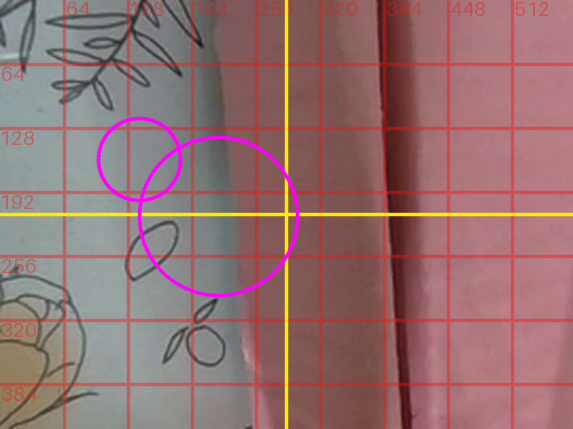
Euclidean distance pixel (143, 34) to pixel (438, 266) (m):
0.04
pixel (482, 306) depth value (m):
0.09
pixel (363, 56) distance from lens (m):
0.08
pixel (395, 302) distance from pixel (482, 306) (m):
0.01
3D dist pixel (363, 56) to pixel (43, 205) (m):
0.04
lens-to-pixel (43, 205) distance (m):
0.10
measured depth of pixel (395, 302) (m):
0.09
